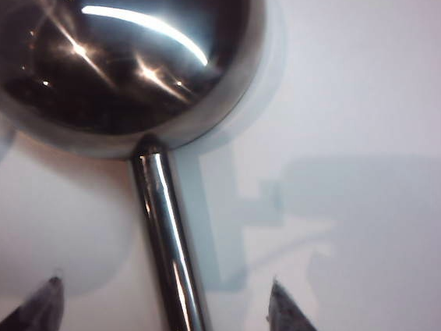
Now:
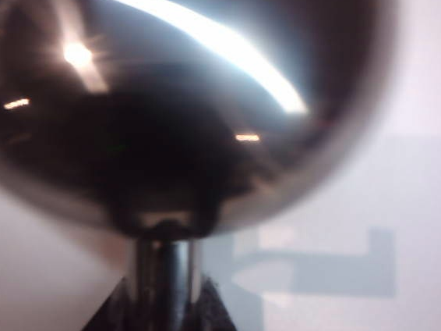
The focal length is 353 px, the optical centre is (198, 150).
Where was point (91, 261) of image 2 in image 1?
[101, 191]
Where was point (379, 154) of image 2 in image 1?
[281, 97]
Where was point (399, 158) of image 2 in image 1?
[294, 99]
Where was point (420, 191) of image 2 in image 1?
[312, 118]
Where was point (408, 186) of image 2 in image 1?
[303, 116]
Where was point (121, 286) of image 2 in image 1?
on the gripper
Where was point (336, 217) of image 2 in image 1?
[260, 142]
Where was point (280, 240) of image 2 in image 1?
[225, 161]
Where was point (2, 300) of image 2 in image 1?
[43, 225]
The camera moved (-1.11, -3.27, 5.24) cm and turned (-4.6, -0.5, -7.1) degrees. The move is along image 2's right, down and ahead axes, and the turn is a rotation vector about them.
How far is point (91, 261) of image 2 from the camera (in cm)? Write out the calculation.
Same point in image 1: (101, 191)
Lens distortion: small
Without the rotation = (101, 191) rotated by (4.6, 0.5, 7.1) degrees = (102, 150)
Parallax in y = 150 - 261 = -111 px
Pixels from centre = 150 - 150 = 0 px
Depth = (focal length * move down - pixels from centre * move ahead) / parallax = (353 * (-3.27) - 0 * 5.24) / (-111) = (-1154.31 - 0) / (-111) = -1154.31 / (-111) = 10.4 cm
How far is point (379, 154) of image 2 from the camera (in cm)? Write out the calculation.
Same point in image 1: (281, 97)
Lens distortion: small
Without the rotation = (281, 97) rotated by (4.6, 0.5, 7.1) degrees = (293, 79)
Parallax in x = 293 - 379 = -86 px
Pixels from centre = 293 - 198 = 95 px
Depth = (focal length * move right - pixels from centre * move ahead) / parallax = (353 * (-1.11) - 95 * 5.24) / (-86) = (-391.83 - 497.8) / (-86) = -889.63 / (-86) = 10.3 cm
